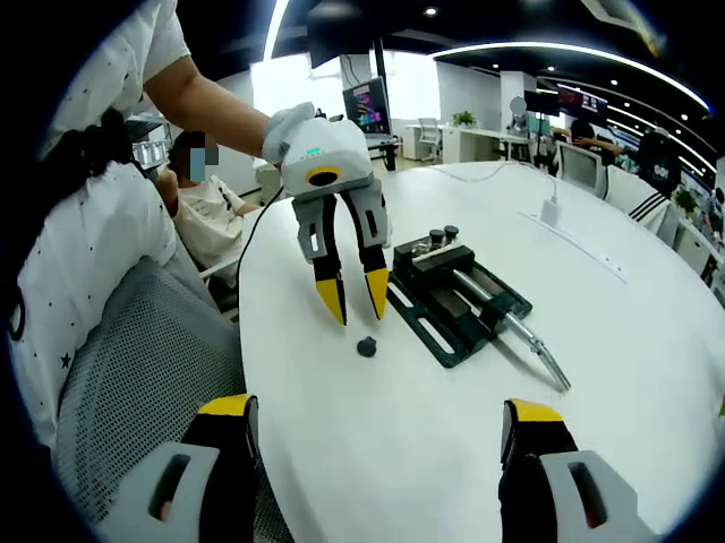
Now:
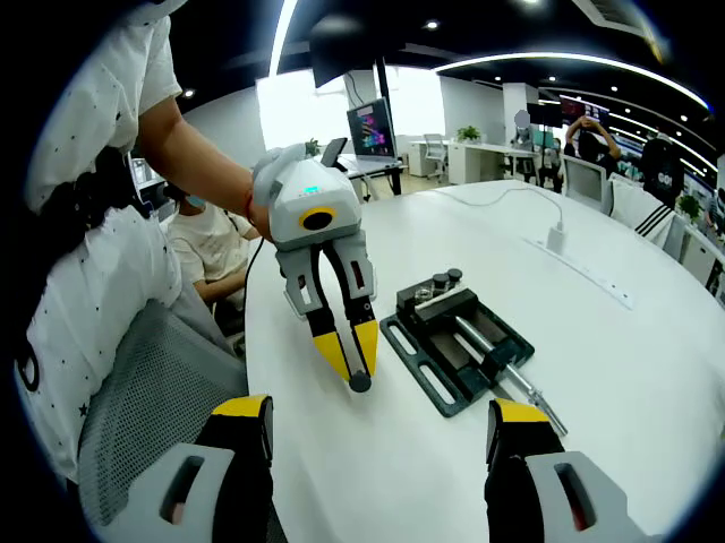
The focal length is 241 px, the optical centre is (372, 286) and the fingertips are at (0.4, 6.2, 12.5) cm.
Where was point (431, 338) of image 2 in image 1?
[428, 290]
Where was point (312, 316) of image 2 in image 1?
[317, 262]
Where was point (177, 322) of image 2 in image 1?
[170, 280]
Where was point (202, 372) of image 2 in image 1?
[193, 330]
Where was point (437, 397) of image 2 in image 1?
[437, 348]
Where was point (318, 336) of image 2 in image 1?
[321, 281]
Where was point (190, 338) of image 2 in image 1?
[183, 296]
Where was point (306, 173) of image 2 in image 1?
[315, 131]
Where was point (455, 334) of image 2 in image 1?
[453, 289]
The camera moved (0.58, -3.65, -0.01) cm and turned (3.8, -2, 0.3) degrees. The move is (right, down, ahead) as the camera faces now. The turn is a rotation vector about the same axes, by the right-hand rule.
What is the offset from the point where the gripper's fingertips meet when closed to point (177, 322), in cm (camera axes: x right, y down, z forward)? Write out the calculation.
In image 1: (170, 280)
Lens distortion: too large to triangulate
Depth ≈ 21.2 cm
Right of the camera ≈ -23.0 cm
Down from the camera ≈ 4.2 cm
From the fingertips = (right, down, depth) − fingertips = (-23.0, 4.2, 21.2) − (0.4, 6.2, 12.5) = (-23.4, -2.0, 8.7) cm
Would the fingertips close on that exact spot? no
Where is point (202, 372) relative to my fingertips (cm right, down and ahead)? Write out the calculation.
In image 1: (193, 330)
Lens distortion: too large to triangulate
Depth ≈ 22.0 cm
Right of the camera ≈ -20.2 cm
Down from the camera ≈ 10.2 cm
From the fingertips = (right, down, depth) − fingertips = (-20.2, 10.2, 22.0) − (0.4, 6.2, 12.5) = (-20.6, 4.0, 9.5) cm
Would the fingertips close on that exact spot? no
